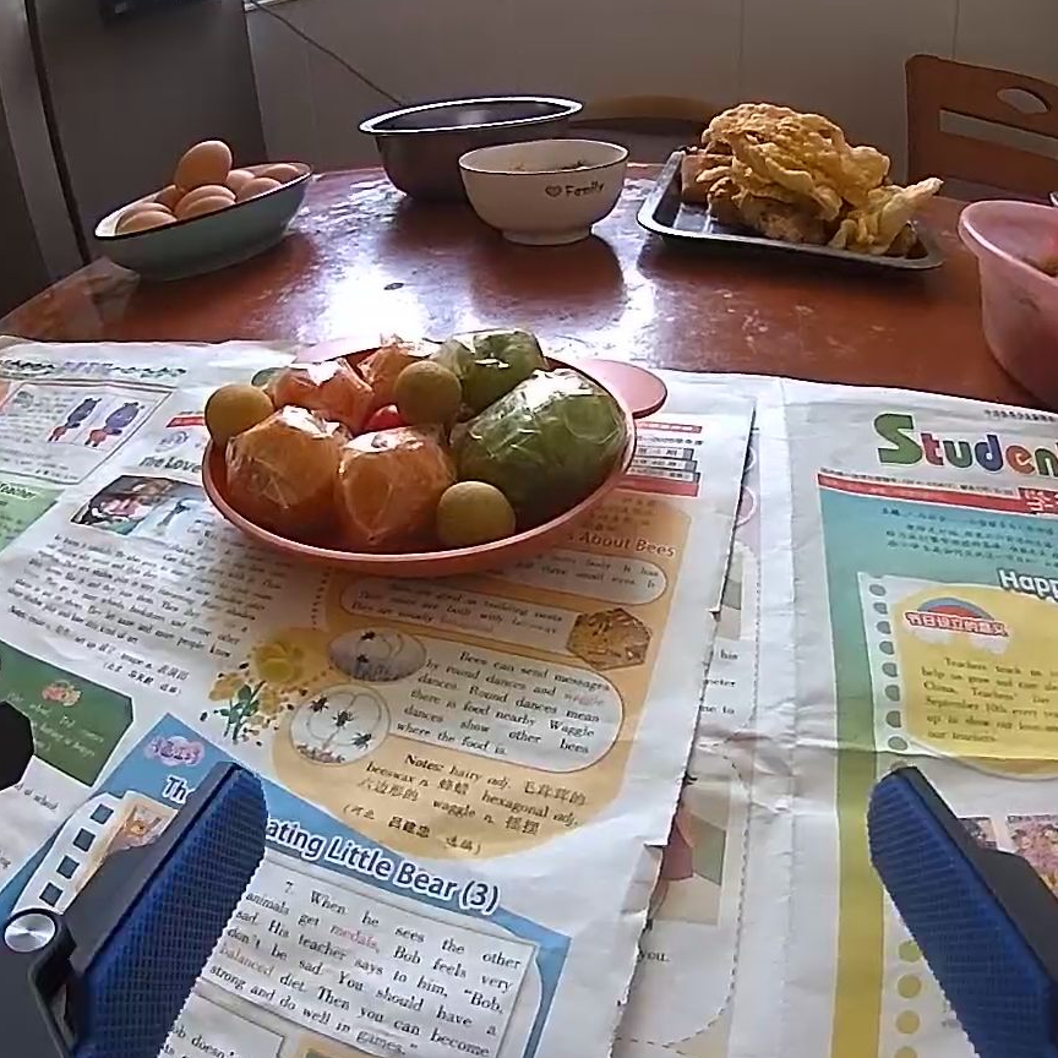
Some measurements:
Prompt: is the plastic-wrapped orange located at (393,475) less than 0.02 metres across
Yes or no?
Response: no

Prompt: to bring the white bowl located at (536,194) to the orange plate located at (475,559), closer to camera or farther from camera?
Response: closer

Prompt: Down or up in the picture: which way must the white bowl located at (536,194) go to end up at the orange plate located at (475,559)?
Response: down

Prompt: The white bowl located at (536,194) is the target. Does the plastic-wrapped orange located at (393,475) need to go farther from the camera or closer to it to reach it? Answer with one word.
Response: farther

